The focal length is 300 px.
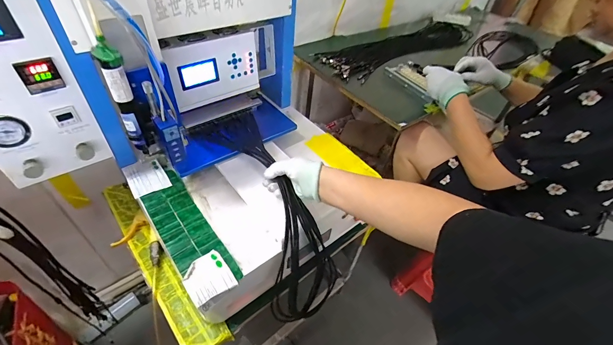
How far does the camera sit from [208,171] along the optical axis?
668 millimetres

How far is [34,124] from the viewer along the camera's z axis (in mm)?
495

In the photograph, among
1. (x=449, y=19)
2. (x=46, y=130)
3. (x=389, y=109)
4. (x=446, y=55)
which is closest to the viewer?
(x=46, y=130)

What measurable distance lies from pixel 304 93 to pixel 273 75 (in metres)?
0.346

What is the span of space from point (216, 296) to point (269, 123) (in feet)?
1.383

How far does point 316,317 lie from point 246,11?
1037mm

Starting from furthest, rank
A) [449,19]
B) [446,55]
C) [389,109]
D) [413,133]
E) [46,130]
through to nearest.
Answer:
1. [449,19]
2. [446,55]
3. [389,109]
4. [413,133]
5. [46,130]

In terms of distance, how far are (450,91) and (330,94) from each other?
0.659 metres

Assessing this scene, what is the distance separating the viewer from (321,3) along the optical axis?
1.066 m

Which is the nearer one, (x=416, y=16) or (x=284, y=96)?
(x=284, y=96)

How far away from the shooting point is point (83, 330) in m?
0.954

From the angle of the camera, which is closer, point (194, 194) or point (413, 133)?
point (194, 194)

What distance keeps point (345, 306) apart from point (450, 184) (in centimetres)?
63.3

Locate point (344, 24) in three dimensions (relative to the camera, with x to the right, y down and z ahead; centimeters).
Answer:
(16.2, -63.5, 127.2)

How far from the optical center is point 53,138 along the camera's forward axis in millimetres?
523

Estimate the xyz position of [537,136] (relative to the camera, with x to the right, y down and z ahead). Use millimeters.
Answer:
(439, -68, 564)

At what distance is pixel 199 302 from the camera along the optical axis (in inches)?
18.14

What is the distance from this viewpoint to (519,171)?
60.5cm

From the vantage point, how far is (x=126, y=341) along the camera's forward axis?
1.053m

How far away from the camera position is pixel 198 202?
600mm

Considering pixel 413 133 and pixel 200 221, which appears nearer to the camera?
pixel 200 221

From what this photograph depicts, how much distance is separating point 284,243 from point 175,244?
19.2 cm

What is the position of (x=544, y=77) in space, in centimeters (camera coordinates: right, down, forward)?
(86.4, -34.4, 107.4)
